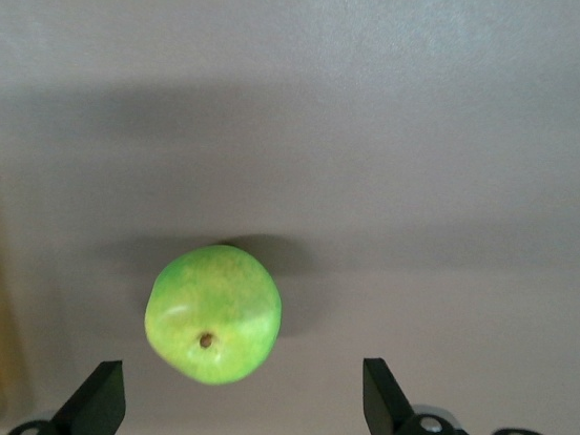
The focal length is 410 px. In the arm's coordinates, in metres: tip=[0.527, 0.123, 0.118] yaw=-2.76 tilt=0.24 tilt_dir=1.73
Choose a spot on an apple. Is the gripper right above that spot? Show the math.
Apple: pixel (212, 316)
Spot straight below the gripper: (256, 281)
Offset right in the image ≈ -0.022 m
Offset up in the image ≈ -0.012 m
Image right, in the arm's axes = (cos(yaw), sin(yaw)) = (cos(-2.76), sin(-2.76)) = (-0.928, -0.372)
Image up, in the arm's axes = (-sin(yaw), cos(yaw)) = (0.372, -0.928)
Move = offset right · image right + offset up · image up = -0.022 · (-0.928, -0.372) + (-0.012) · (0.372, -0.928) = (0.016, 0.019) m
Goal = tip + move = (0.527, 0.123) + (0.016, 0.019) = (0.543, 0.142) m
Distance to move = √(0.016² + 0.019²) = 0.025 m
Lined up (within 0.02 m)? 0.025 ≥ 0.02, so no
